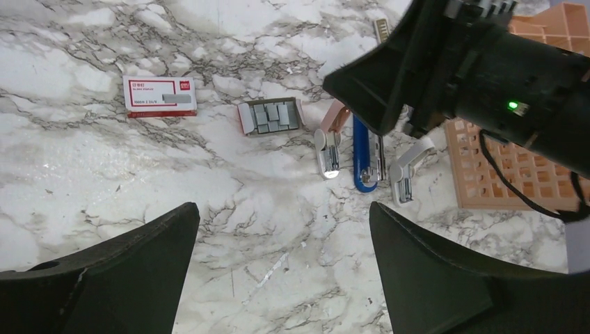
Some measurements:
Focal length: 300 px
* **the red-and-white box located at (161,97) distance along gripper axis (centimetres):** 17.5
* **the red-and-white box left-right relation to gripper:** left
